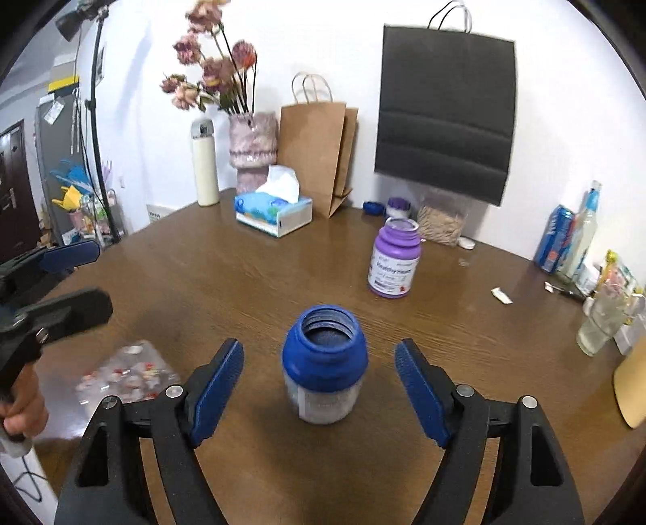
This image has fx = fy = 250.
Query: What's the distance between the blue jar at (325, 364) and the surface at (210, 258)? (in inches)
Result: 13.0
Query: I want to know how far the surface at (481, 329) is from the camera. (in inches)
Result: 11.0
